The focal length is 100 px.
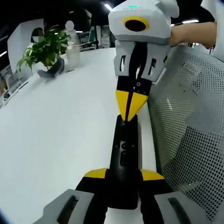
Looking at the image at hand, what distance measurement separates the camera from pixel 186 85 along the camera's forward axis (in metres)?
0.146

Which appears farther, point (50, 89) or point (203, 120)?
point (50, 89)

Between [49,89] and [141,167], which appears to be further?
[49,89]

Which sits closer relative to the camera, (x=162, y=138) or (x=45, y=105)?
(x=162, y=138)

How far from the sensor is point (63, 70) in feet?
1.611

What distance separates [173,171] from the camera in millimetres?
115

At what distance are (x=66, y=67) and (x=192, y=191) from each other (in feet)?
2.224

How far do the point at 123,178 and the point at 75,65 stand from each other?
57.4 centimetres

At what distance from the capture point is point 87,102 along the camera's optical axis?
0.795 feet

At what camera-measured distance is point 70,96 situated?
275 millimetres

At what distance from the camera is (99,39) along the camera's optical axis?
16.724ft

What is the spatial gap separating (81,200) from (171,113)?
197 mm

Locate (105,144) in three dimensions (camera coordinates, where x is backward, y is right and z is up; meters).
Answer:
(-0.152, -0.012, -0.052)

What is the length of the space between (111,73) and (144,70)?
0.918 ft

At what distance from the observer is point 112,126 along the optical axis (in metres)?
0.178

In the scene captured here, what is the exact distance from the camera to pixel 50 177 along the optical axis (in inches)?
4.40

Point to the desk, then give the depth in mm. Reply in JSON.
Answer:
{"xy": [50, 135], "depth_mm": 176}

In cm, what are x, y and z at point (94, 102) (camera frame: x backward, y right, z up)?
(-23.9, -4.4, 2.4)
